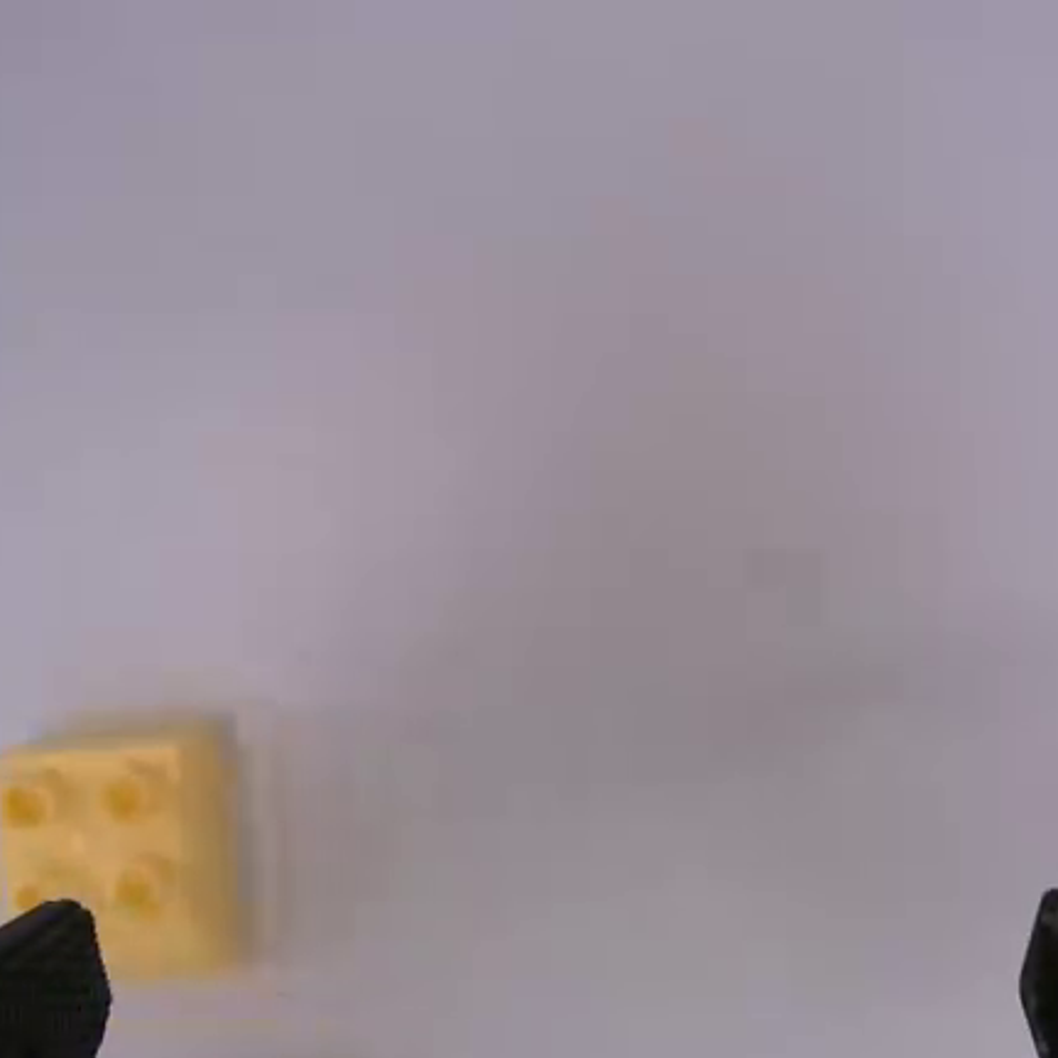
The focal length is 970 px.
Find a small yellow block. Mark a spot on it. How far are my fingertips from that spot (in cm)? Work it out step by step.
Where the fingertips would meet: at (560, 951), depth ≈ 9.5 cm
Small yellow block: at (113, 821), depth ≈ 15.7 cm
Forward = object depth - fingertip depth = 15.7 - 9.5 = 6.2 cm
Right of the fingertips ≈ -7.3 cm
Down from the fingertips ≈ 0.2 cm
Distance = √(forward² + right² + down²) = √(6.2² + (-7.3)² + 0.2²) = 9.6 cm
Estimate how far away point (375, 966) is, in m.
0.179
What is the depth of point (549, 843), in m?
0.178
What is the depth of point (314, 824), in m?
0.177
